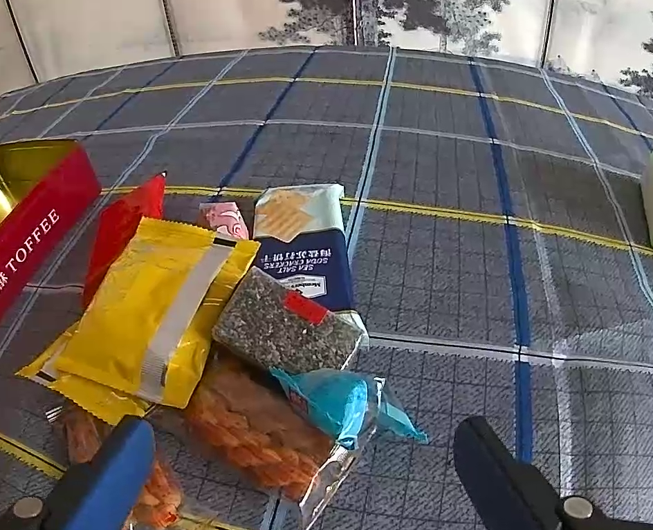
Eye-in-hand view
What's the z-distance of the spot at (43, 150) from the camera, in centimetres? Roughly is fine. 31
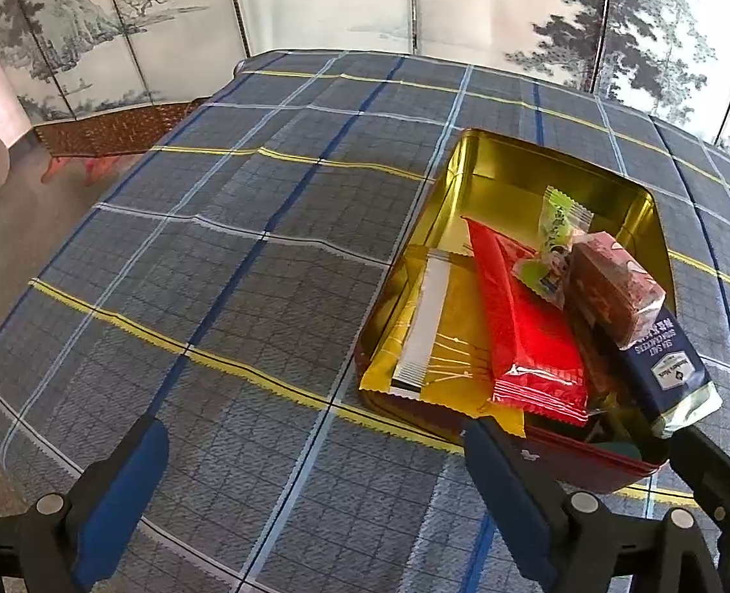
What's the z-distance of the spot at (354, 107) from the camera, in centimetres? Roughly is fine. 43
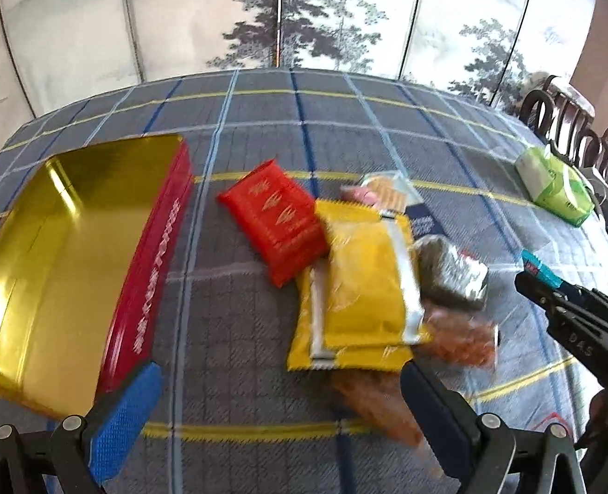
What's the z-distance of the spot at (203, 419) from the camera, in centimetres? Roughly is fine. 14
